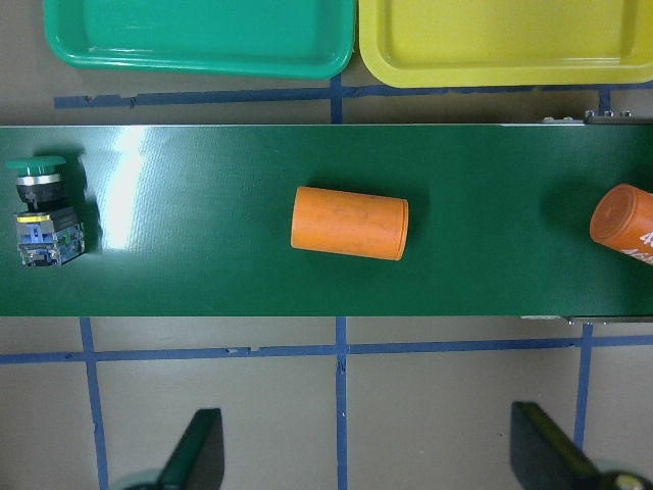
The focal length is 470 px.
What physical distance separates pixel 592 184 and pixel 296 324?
0.911 feet

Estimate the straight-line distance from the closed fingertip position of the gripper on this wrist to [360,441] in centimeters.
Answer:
34.8

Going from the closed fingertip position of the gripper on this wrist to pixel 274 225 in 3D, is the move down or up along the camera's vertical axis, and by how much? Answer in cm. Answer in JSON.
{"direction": "up", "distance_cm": 7.3}

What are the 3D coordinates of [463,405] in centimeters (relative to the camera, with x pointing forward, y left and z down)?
(47.0, -13.4, 15.9)

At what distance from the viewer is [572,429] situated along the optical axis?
1.556 feet

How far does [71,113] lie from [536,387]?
0.504 m

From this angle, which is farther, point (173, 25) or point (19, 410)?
point (19, 410)

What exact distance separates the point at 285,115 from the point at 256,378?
0.251 metres

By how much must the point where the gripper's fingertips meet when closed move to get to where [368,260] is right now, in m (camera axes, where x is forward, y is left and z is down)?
(0.212, -0.020, -0.045)

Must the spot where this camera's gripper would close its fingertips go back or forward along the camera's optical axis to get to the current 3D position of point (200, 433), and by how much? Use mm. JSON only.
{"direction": "back", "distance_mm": 32}

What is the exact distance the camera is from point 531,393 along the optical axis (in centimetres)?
46.7

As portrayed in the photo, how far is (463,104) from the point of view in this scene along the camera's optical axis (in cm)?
41.6

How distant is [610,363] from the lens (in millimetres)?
461

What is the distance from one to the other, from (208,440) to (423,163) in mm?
276

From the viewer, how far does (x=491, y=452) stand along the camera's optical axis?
479 mm

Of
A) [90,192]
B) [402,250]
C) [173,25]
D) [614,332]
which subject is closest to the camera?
[402,250]

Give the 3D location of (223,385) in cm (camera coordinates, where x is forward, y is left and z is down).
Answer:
(46.8, 10.3, 13.8)

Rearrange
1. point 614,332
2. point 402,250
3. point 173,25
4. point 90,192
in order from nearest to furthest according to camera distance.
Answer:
point 402,250 → point 90,192 → point 173,25 → point 614,332

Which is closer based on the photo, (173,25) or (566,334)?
(173,25)

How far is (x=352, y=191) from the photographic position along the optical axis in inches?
14.28

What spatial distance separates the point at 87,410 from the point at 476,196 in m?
0.424

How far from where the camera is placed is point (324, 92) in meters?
0.415

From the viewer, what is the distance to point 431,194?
0.362 metres

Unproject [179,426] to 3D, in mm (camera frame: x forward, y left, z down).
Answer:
(477, 150, 182)

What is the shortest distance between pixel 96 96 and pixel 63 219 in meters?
0.130

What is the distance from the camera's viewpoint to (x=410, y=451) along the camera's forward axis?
0.480 meters

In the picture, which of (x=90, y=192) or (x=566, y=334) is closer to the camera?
(x=90, y=192)
